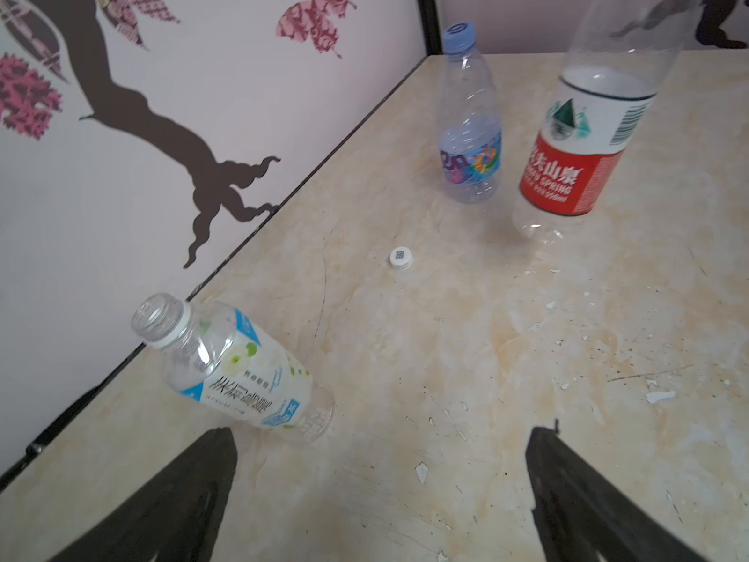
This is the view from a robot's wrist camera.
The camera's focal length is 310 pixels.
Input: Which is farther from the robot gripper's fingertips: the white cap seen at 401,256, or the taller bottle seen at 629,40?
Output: The white cap.
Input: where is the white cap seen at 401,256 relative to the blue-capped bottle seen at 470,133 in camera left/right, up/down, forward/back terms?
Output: 2.9 inches to the left, then 5.2 inches down, then 2.0 inches forward.
